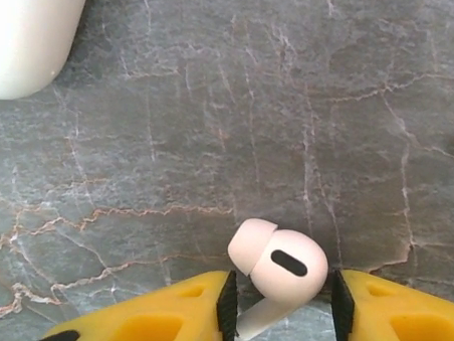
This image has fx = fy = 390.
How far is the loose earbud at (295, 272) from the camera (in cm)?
8.3
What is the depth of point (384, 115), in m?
0.08
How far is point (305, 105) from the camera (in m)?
0.09
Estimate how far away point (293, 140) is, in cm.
8.7
